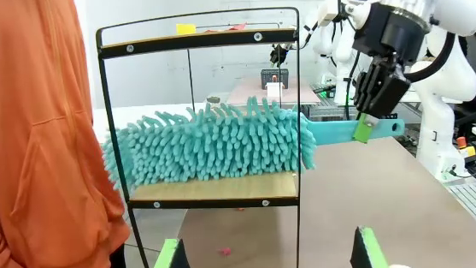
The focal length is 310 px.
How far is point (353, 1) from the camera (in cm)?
35.1
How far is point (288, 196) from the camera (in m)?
0.339
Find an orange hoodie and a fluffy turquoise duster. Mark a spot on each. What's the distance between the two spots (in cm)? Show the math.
Orange hoodie: at (48, 207), depth ≈ 40.5 cm
Fluffy turquoise duster: at (226, 142), depth ≈ 36.1 cm
Difference across the image ≈ 30.1 cm
Depth difference = 40.5 − 36.1 = 4.4 cm
Distance = √(difference across the image² + depth difference²) = √(30.1² + 4.4²) = 30.4 cm
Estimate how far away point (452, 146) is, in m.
0.914
